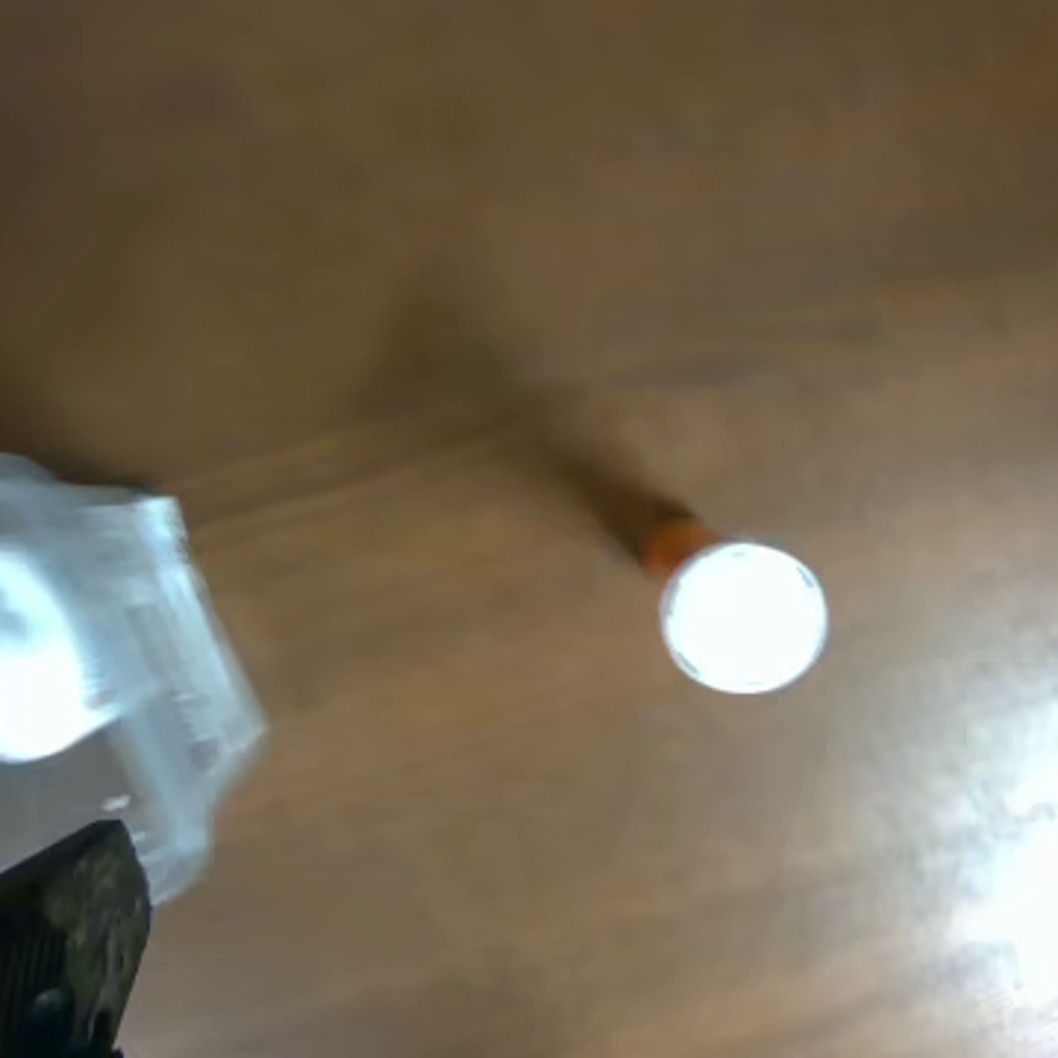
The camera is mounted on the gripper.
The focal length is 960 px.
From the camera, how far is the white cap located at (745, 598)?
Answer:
~8.5 in.
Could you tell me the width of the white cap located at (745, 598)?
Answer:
~1.5 in.
